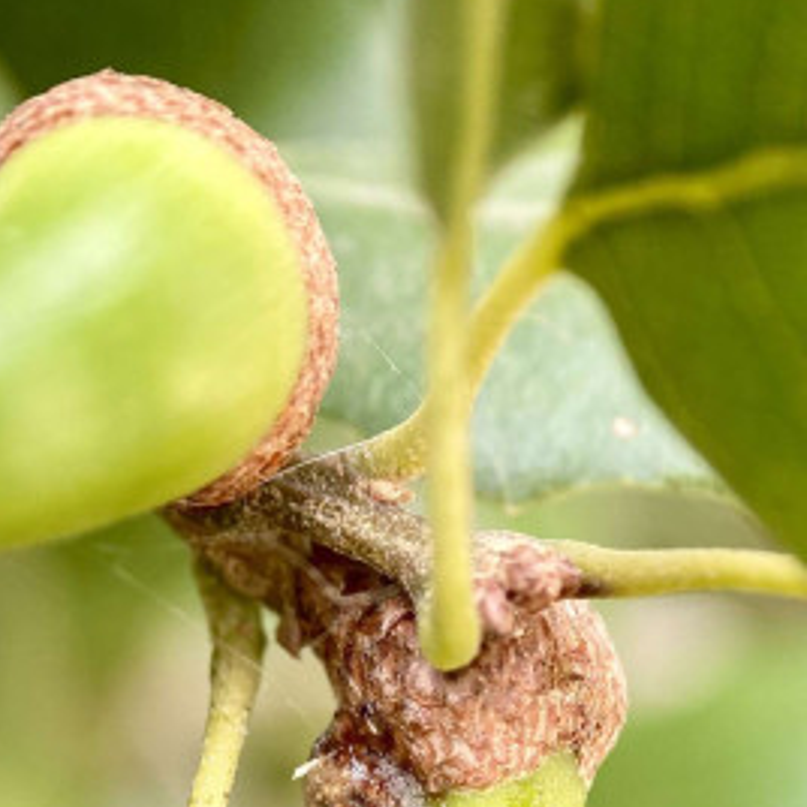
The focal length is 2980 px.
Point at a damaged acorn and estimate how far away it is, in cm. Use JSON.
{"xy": [438, 739], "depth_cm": 10.4}
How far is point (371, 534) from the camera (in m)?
0.106
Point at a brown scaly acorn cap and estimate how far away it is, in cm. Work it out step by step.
Position in the image: (257, 167)
Endpoints: (97, 73), (320, 401)
Size in the image = sqrt((320 - 97)^2 + (401 - 73)^2) = 397 px
Real size ≈ 1.4 cm
Distance from the camera = focal length * real size / size in the image = 2980 * 1.4 / 397 = 10.5 cm
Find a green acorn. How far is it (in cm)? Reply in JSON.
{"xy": [52, 350], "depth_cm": 9.0}
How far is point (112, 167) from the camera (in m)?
0.095
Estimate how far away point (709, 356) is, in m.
0.096
